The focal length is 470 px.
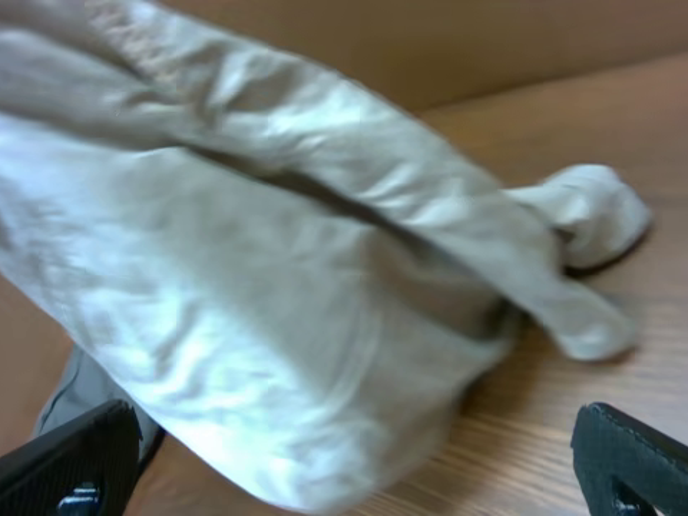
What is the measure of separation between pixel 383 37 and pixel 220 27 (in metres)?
0.216

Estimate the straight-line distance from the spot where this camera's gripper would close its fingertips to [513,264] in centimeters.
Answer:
21.4

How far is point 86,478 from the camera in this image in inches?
3.10

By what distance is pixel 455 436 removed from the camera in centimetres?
40.5

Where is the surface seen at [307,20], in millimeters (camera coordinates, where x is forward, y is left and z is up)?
(547, 43, 280)

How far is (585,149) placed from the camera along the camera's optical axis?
0.459 metres

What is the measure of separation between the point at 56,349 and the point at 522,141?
37.27 inches

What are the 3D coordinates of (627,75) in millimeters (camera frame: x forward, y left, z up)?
(471, -295, 190)

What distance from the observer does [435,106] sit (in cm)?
61.9

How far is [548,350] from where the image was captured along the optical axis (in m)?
0.393

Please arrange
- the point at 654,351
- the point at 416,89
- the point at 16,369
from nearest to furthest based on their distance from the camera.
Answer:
the point at 654,351, the point at 416,89, the point at 16,369

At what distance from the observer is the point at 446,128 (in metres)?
0.589

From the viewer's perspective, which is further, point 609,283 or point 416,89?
point 416,89

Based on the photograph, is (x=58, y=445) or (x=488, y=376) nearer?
(x=58, y=445)

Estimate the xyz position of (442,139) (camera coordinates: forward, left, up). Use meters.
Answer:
(0.585, -0.125, 0.150)

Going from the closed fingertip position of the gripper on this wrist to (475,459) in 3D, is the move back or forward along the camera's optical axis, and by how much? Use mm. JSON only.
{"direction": "forward", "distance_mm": 292}

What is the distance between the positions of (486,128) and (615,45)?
15.1 cm

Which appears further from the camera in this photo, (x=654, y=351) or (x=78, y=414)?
(x=78, y=414)

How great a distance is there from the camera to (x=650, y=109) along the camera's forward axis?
1.439ft

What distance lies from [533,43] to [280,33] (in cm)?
30.1

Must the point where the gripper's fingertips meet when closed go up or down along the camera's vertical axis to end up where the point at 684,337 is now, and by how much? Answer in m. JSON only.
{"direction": "down", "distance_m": 0.025}

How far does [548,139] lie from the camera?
1.612 feet

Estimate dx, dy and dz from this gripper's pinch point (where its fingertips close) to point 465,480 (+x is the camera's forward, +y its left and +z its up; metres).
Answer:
(0.288, -0.099, -0.151)

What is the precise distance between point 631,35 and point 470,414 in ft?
1.311

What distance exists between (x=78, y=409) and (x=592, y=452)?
720 mm

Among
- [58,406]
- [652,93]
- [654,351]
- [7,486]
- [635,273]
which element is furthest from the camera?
[58,406]

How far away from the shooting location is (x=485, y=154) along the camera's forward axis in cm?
53.2
